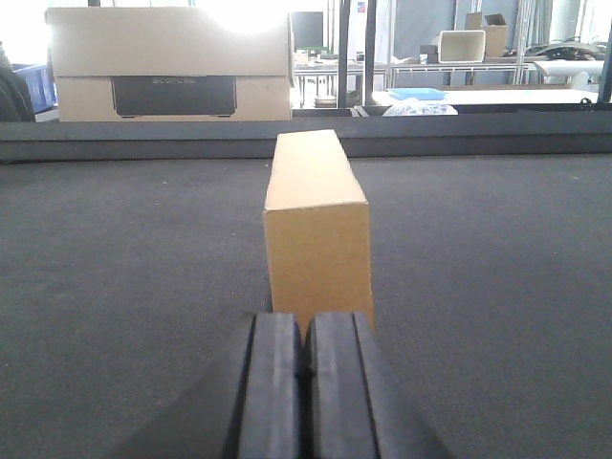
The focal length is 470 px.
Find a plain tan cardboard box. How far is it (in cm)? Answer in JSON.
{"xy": [316, 225], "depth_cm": 24.2}
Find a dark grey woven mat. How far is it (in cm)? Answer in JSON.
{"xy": [116, 288], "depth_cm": 48.3}
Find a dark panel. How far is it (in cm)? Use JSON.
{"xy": [174, 97], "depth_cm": 98.5}
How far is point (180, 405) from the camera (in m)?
0.08
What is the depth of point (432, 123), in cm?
97.3
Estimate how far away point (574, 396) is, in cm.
32.6
